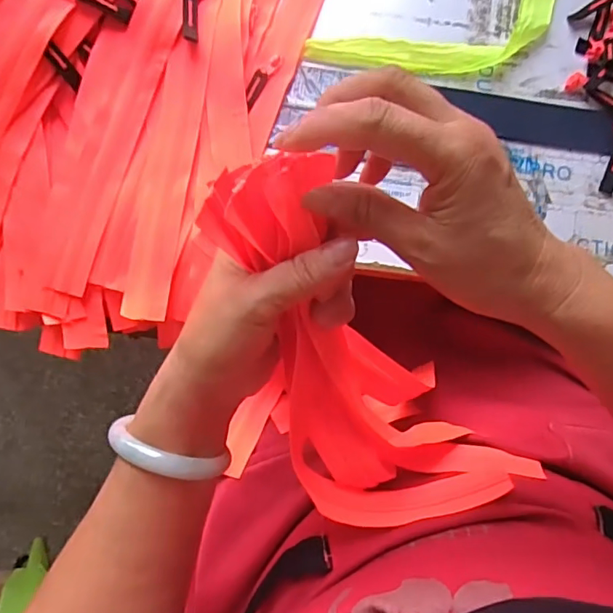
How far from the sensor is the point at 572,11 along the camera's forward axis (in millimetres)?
436

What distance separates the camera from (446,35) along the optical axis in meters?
0.439

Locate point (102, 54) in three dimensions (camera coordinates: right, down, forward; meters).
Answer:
(-0.152, -0.188, 0.405)

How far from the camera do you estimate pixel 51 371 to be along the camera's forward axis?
1123mm

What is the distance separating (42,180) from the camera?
1.305ft

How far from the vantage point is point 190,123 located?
1.373 ft

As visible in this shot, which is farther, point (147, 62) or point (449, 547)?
point (147, 62)

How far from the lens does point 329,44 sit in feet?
1.406

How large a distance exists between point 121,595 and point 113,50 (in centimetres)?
38.1

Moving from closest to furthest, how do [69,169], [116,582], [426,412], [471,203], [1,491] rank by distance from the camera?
1. [471,203]
2. [116,582]
3. [69,169]
4. [426,412]
5. [1,491]

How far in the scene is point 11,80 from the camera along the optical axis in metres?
0.382

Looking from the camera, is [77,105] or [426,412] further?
[426,412]

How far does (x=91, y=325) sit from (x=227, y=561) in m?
0.218

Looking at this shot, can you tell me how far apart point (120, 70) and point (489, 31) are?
1.011ft

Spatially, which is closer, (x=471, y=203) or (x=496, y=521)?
(x=471, y=203)

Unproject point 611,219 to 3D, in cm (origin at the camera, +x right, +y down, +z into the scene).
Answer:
(26.0, -7.3, 40.6)

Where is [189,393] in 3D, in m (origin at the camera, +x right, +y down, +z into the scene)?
(-0.060, 0.046, 0.259)

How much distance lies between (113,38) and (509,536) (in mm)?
459

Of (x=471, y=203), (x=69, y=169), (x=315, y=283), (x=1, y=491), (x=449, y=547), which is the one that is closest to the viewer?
(x=471, y=203)

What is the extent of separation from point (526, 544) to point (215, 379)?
22.2cm

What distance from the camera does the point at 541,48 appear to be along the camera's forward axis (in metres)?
0.433

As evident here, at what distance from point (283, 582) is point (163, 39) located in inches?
16.54

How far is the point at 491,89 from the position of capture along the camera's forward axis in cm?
43.0
